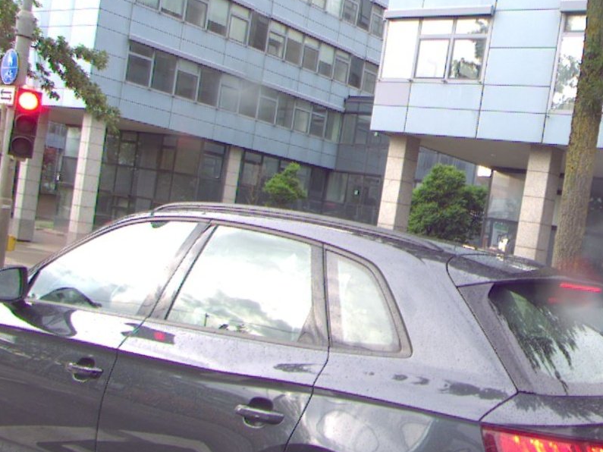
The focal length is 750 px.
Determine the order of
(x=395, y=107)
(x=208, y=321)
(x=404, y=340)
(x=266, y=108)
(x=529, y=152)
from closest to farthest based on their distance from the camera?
(x=404, y=340), (x=208, y=321), (x=529, y=152), (x=395, y=107), (x=266, y=108)

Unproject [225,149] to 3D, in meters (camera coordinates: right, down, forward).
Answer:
(-3.69, -3.76, 40.50)

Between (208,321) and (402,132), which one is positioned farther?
(402,132)

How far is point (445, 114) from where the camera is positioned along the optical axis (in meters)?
21.3

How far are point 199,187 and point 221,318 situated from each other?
3670 cm

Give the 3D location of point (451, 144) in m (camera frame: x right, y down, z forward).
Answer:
(4.60, -2.44, 22.84)

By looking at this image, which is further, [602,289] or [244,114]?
[244,114]

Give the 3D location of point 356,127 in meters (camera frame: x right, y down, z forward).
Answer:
(3.29, -5.57, 44.52)

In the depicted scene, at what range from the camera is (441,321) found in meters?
2.37

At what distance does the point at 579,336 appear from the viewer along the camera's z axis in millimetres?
3099

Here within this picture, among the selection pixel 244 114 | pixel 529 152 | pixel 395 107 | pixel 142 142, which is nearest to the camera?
pixel 529 152

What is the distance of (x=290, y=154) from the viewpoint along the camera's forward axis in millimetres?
42912

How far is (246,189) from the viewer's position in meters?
41.6

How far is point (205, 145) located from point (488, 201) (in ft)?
56.6

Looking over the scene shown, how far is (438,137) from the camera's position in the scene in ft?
71.4

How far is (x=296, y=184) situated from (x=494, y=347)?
119 ft

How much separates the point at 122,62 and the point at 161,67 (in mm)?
6294

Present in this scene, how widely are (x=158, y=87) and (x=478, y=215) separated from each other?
818 inches

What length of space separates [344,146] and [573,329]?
139 feet

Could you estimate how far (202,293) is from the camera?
3212 millimetres

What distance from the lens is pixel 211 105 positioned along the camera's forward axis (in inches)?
1672

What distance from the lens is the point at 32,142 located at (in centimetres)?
1017

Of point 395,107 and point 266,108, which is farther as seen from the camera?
point 266,108
